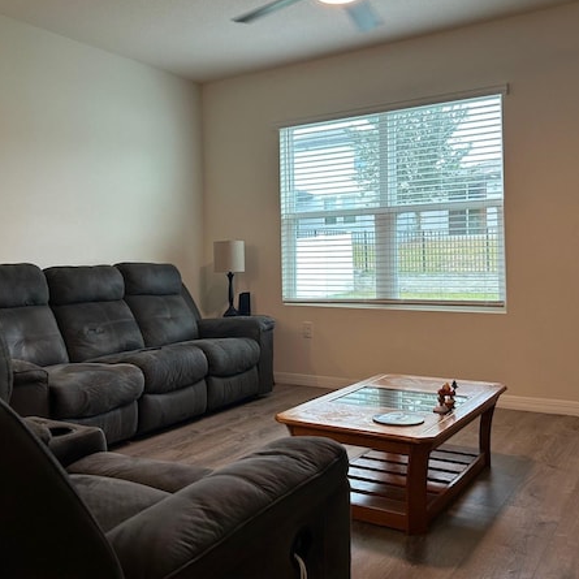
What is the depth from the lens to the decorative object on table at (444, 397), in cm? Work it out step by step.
Edges: (452, 380), (444, 414)
Real size across the view ≈ 15.2 cm
Apparent size = √((452 − 444)² + (414 − 380)²) = 35 px
Focal length ≈ 600 px
Distance from the camera = focal length × real size ÷ apparent size = 600 × 15.2 ÷ 35 = 260.6 cm
